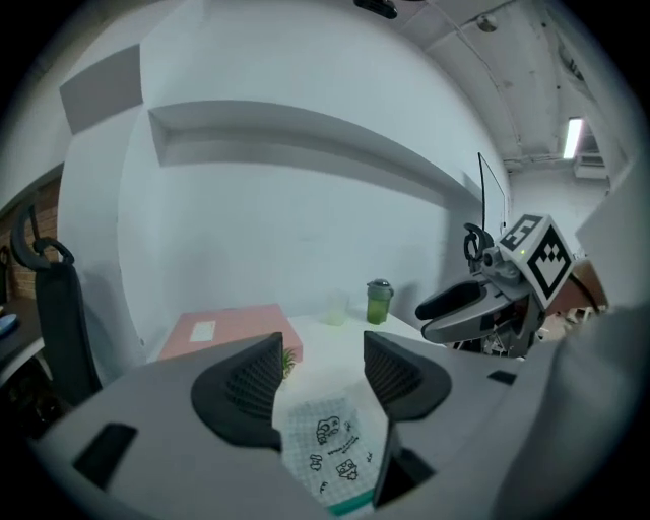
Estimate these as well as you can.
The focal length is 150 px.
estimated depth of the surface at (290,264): 0.595 meters
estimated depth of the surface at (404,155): 0.604 meters
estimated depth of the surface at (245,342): 0.075 meters
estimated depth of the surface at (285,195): 0.548 meters
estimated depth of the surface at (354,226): 0.683 meters
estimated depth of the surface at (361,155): 0.641 meters
